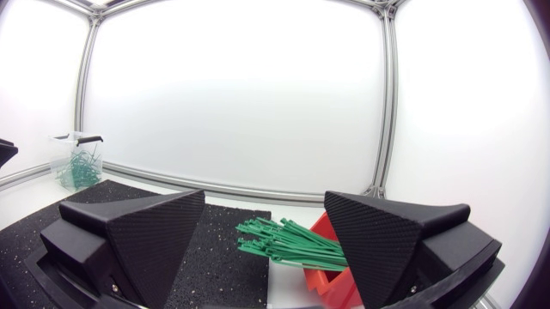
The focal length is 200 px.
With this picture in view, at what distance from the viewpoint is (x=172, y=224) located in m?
0.068

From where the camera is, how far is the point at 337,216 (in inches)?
3.43

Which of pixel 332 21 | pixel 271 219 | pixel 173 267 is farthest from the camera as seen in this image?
pixel 332 21

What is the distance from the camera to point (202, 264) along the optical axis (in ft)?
0.915

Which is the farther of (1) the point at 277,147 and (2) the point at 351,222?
(1) the point at 277,147

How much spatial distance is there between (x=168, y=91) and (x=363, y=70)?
2.263 ft

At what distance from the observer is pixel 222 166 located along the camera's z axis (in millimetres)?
643

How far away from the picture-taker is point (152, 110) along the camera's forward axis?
625 millimetres

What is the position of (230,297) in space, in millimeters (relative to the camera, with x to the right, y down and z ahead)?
(-53, 223, 217)

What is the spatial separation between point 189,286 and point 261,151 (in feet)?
1.522

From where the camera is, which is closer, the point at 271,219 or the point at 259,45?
the point at 271,219

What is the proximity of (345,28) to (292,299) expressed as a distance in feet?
2.523

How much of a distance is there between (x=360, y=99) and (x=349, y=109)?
57 millimetres

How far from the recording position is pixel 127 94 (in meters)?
0.620

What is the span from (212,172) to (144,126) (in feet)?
1.053

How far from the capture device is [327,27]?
1.860 ft

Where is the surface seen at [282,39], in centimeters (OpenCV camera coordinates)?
(5.1, -34.7, 57.9)

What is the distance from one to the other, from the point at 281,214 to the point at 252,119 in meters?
0.305

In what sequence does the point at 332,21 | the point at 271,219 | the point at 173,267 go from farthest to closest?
the point at 332,21
the point at 271,219
the point at 173,267

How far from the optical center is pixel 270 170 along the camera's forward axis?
0.638m

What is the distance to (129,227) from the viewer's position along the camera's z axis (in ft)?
0.143

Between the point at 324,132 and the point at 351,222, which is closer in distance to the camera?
the point at 351,222

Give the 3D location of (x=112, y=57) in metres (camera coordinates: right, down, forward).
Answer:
(-0.687, -0.387, 0.599)
